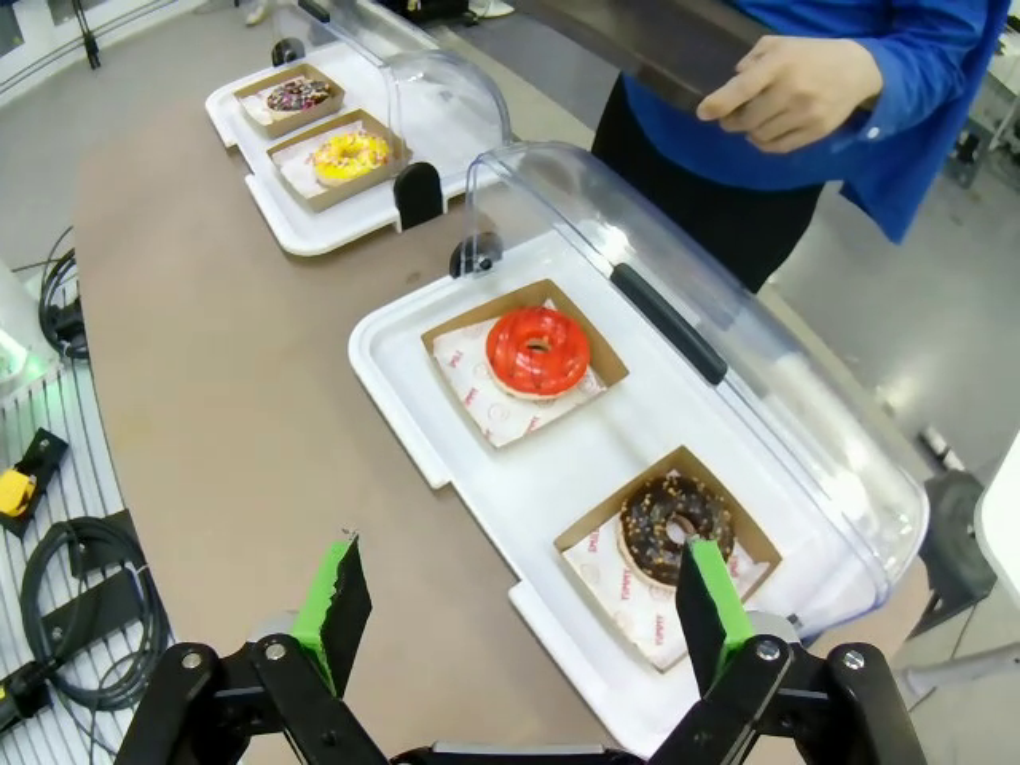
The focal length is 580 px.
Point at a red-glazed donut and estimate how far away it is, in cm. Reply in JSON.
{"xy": [536, 346], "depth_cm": 51.8}
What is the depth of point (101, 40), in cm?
262.4
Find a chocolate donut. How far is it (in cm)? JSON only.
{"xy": [674, 501], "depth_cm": 43.7}
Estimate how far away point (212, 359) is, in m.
0.522
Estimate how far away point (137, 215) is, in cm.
62.6
